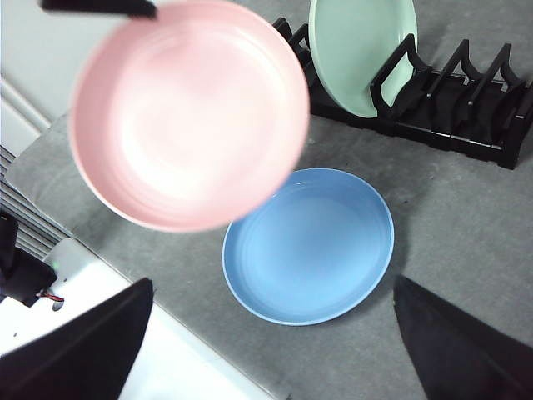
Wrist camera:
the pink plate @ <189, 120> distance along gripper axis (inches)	9
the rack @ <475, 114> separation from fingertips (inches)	15
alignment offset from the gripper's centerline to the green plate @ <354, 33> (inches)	4 to the right / 4 up
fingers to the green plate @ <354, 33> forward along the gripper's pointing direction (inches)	16
